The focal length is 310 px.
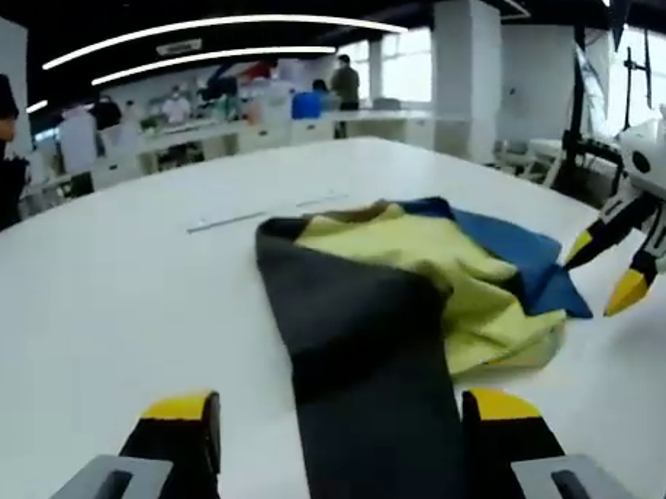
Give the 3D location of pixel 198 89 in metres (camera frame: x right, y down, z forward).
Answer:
(-2.543, -3.052, 4.844)

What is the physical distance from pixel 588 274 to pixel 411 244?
0.765ft

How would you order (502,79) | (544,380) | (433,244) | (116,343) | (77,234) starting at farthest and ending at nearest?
(502,79)
(77,234)
(433,244)
(116,343)
(544,380)

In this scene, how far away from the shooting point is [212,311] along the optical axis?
0.866 ft

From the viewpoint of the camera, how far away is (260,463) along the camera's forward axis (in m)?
0.137

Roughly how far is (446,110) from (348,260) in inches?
169.71

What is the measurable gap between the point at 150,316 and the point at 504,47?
5.160m

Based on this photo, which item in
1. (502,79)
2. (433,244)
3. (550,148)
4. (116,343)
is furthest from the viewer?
(502,79)

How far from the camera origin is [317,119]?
2388mm

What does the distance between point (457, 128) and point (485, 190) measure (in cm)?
349.9

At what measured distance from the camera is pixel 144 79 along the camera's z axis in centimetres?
429.1

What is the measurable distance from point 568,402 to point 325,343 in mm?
176

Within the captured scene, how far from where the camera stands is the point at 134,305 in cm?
27.3

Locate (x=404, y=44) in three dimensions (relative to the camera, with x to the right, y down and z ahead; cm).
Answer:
(120.4, -359.7, 439.3)

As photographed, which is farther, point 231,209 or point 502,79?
point 502,79

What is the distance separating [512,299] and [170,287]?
1.093ft

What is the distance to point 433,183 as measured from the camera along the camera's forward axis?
596 mm

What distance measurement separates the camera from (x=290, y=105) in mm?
2277

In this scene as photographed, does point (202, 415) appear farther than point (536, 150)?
No

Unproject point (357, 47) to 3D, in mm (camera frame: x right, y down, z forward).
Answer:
(473, -4123, 5264)

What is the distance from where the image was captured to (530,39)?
9.716 feet

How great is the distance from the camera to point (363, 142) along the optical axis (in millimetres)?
1069

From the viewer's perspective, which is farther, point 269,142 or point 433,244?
point 269,142
